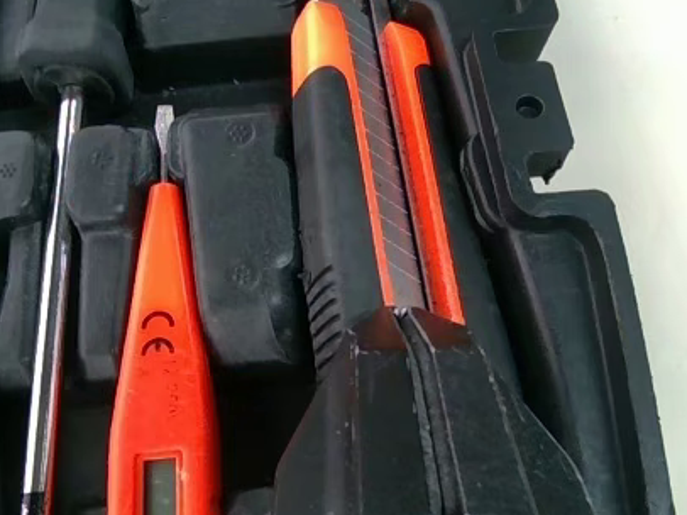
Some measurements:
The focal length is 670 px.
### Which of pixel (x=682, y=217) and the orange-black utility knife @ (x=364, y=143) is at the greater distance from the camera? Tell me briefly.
Pixel (x=682, y=217) is further.

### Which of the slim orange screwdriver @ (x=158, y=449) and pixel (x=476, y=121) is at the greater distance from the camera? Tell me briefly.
Pixel (x=476, y=121) is further.

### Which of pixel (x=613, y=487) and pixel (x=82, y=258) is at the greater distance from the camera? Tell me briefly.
Pixel (x=82, y=258) is further.

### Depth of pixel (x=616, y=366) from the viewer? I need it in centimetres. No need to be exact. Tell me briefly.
The camera is 10 cm from pixel (x=616, y=366).

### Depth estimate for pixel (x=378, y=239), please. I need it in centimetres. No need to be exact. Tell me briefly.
It's about 11 cm away.

